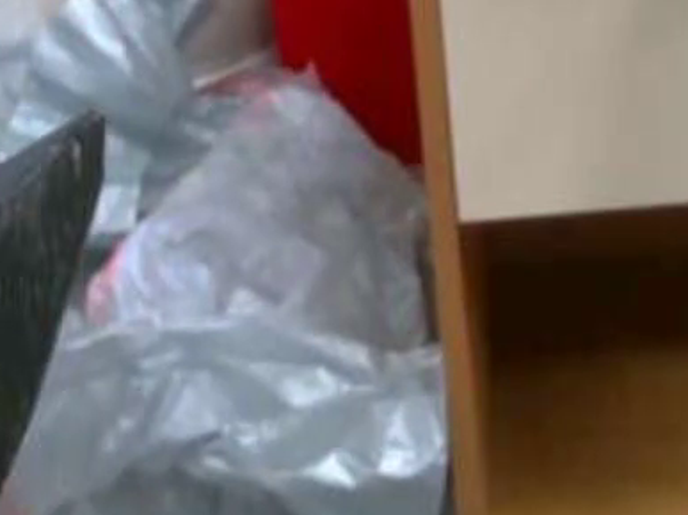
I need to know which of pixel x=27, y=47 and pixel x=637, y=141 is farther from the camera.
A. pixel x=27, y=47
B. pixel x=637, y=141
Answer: A
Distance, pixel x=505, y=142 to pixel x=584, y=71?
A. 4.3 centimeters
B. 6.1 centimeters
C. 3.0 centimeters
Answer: A
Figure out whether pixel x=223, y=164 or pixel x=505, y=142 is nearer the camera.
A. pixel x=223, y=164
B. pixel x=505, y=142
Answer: B
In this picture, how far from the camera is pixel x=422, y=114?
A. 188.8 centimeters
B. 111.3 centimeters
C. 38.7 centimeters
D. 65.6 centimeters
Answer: C
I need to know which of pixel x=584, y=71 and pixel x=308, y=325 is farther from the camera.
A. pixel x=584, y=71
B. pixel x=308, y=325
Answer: B
